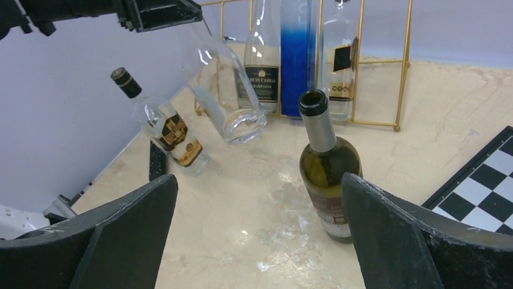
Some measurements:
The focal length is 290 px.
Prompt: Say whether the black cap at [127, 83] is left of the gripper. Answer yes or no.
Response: Yes

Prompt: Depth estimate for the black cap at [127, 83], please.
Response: 49.6cm

